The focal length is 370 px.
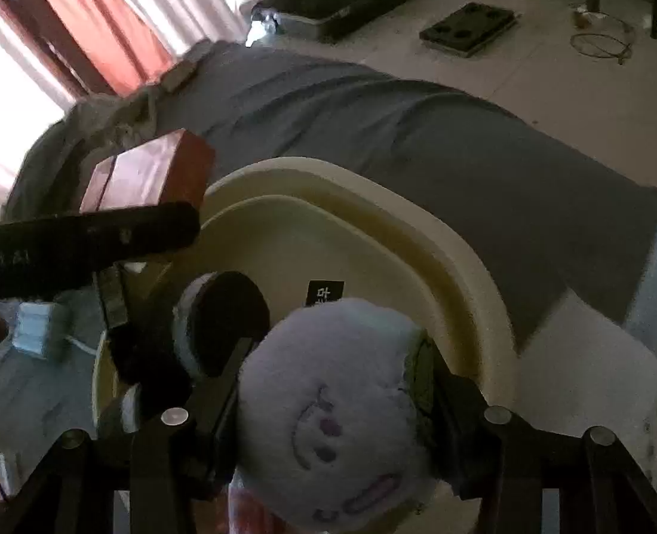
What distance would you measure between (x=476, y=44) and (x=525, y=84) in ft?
0.901

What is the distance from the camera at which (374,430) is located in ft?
0.267

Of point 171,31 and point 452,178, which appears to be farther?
point 171,31

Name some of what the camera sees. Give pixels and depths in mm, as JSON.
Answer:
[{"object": "purple plush toy", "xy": [336, 411], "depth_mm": 84}]

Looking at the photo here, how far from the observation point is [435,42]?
1.105 m

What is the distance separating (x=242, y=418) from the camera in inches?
3.49

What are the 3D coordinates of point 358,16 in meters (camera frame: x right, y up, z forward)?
(0.135, 1.118, 1.385)

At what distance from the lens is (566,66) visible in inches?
35.07

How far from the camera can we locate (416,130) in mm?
289

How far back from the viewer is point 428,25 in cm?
124.1

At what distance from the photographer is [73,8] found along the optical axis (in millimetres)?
1083

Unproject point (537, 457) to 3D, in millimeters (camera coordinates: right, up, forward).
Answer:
(45, -42, 63)

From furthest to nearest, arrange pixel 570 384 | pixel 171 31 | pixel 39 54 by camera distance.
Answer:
1. pixel 171 31
2. pixel 39 54
3. pixel 570 384

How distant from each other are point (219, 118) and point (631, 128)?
1.031 m

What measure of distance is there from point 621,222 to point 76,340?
55.1 centimetres

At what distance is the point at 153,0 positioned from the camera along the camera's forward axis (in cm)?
126.6

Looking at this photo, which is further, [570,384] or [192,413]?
[570,384]

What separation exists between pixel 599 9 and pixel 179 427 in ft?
5.961
